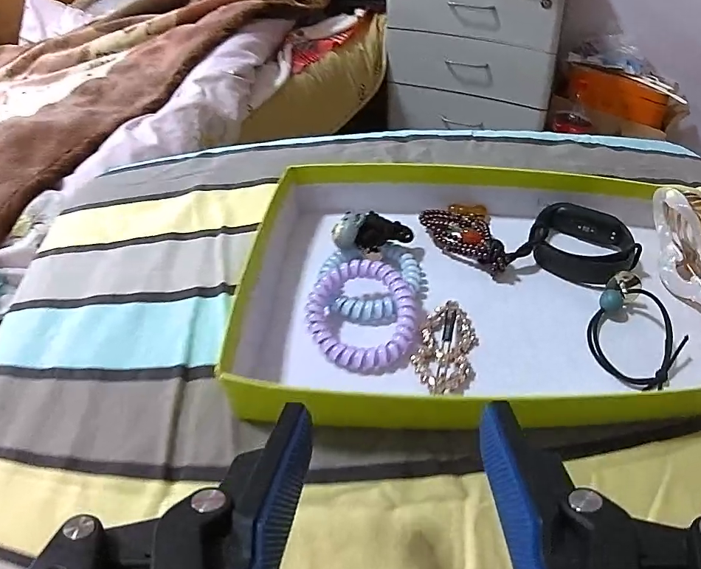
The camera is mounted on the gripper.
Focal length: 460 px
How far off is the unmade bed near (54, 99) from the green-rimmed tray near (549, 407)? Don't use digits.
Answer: Ninety-six centimetres
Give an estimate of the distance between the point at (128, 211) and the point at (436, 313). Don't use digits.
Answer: Twenty-four centimetres
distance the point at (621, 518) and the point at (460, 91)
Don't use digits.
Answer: One hundred four centimetres
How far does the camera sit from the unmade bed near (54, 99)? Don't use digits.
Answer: Seventy-one centimetres
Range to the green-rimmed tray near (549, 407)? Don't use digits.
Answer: Fifteen centimetres
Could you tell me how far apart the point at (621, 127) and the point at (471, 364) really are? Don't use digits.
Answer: One hundred twelve centimetres
